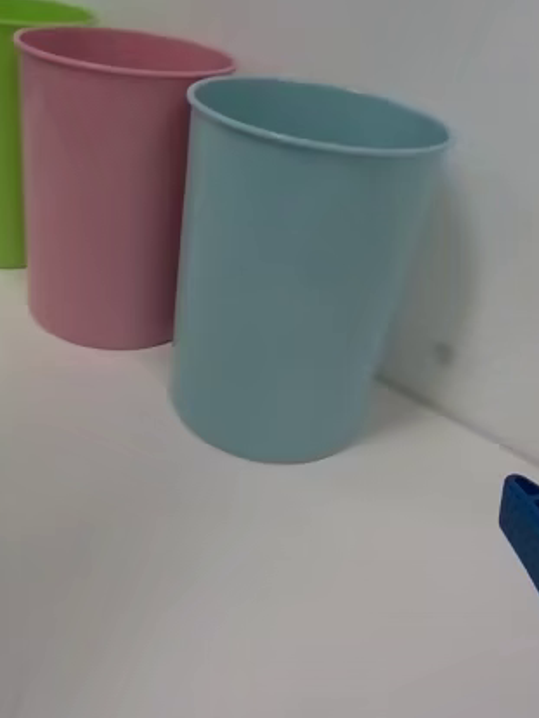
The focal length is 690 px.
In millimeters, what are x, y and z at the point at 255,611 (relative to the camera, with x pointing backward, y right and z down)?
(-371, -8, 133)

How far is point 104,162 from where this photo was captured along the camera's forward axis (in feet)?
1.491

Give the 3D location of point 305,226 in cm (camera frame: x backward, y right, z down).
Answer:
(-36.8, 2.0, -7.2)

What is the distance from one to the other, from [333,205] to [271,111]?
148 millimetres

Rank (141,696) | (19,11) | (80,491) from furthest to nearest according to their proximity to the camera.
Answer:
(19,11)
(80,491)
(141,696)

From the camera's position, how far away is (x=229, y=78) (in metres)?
0.442

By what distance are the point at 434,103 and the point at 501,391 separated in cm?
21.3

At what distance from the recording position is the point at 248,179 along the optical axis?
1.187ft

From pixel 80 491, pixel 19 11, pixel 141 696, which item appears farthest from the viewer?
pixel 19 11

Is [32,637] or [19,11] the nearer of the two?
[32,637]

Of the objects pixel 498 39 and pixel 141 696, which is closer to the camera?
pixel 141 696

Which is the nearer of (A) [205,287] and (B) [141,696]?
(B) [141,696]

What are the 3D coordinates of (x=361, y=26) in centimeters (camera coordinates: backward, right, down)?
(-46.6, 6.5, -23.4)

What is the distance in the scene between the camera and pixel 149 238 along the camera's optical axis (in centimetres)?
49.6

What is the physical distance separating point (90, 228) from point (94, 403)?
0.127 meters

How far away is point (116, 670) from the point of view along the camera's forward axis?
33.0 cm

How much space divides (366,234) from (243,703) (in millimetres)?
243

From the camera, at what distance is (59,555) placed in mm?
378

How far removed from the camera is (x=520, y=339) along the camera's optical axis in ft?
1.605

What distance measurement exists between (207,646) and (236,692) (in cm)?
2.8

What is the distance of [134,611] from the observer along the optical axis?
358 mm

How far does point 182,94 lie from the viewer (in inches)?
17.27

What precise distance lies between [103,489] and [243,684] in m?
0.146
